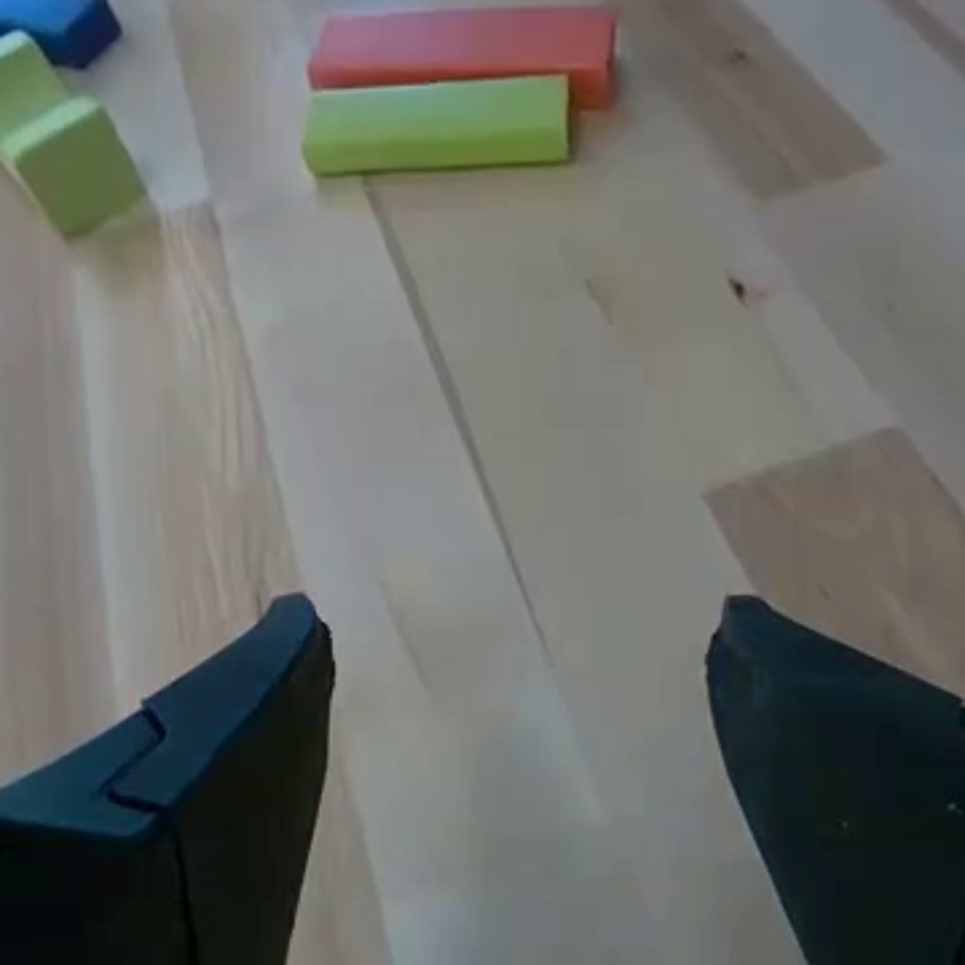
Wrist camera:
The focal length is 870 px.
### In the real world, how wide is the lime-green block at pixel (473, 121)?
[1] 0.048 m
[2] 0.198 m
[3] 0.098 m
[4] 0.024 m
4

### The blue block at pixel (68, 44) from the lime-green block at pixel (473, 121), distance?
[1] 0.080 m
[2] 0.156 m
2

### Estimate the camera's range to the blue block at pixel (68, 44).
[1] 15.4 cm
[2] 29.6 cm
2

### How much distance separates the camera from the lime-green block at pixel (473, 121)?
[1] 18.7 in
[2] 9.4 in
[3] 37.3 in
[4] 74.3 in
2

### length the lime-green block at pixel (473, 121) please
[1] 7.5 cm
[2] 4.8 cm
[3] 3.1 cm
1

